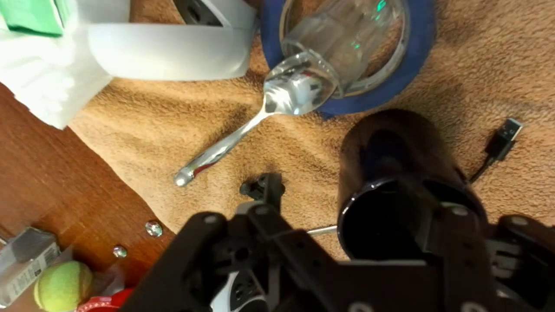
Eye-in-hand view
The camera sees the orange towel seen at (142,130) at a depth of 29.4cm.
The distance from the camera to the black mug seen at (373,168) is 18.0cm.
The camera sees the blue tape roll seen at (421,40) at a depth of 19.5cm.
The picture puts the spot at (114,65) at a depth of 17.5cm.
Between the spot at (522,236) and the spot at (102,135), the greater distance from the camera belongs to the spot at (102,135).
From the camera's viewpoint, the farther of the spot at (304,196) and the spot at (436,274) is the spot at (304,196).
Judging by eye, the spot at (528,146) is 23.6cm from the camera.
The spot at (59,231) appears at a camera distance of 41.3cm.
